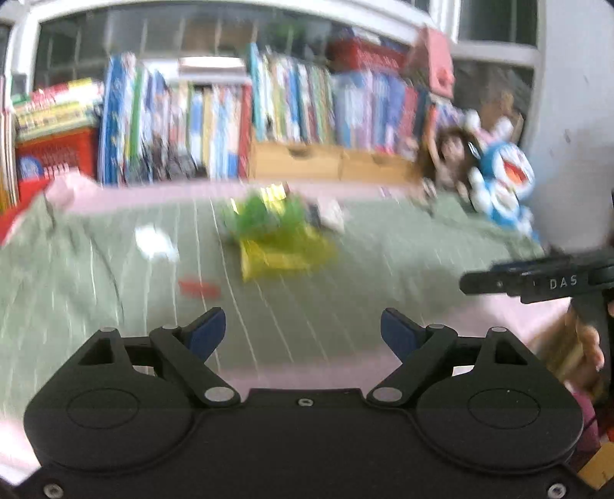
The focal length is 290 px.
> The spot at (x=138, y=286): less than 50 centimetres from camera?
yes
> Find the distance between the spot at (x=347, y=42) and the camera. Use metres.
I'd estimate 0.652 metres.
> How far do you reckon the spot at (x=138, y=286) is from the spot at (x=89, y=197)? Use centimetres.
About 34.6 centimetres apart.
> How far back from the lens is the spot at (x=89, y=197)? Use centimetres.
Looks like 45.3 centimetres.
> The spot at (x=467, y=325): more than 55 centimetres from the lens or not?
no
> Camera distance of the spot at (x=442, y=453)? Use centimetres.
About 3.8 centimetres from the camera.
